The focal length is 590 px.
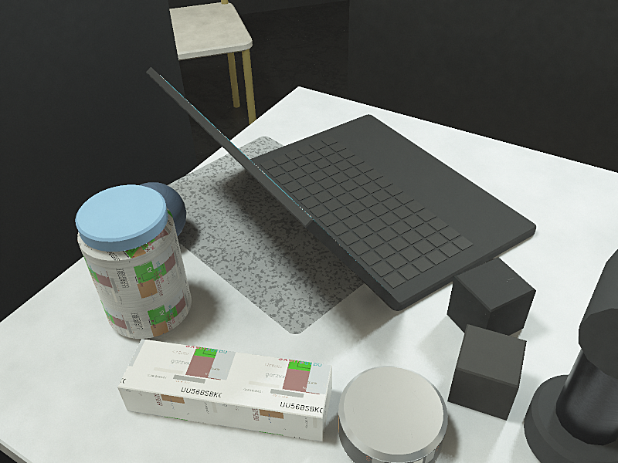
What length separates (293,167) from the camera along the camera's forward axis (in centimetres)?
73.9

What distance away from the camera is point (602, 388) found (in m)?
0.39

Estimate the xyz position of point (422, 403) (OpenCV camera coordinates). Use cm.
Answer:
(8.9, 13.5, 46.0)

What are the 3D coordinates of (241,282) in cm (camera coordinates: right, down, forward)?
(-7.0, 5.3, 60.9)

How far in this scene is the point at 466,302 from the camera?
1.745 feet

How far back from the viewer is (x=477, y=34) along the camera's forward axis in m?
0.92

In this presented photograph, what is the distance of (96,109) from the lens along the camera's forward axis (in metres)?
0.93

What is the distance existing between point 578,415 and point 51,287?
19.90 inches

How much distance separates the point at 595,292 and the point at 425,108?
725mm

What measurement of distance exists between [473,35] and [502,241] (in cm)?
44.1

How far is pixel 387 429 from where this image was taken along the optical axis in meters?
0.44

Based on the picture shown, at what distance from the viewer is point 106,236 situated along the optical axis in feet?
1.56

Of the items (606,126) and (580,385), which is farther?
(606,126)

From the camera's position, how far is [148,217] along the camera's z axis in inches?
19.35

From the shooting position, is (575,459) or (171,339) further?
(171,339)

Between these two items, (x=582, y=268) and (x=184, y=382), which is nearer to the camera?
(x=184, y=382)

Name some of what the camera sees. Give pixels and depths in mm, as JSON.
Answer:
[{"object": "block", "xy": [490, 299], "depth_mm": 512}, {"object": "can", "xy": [392, 417], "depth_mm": 451}, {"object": "box", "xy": [229, 389], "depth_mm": 471}]

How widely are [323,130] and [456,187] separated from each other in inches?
8.65
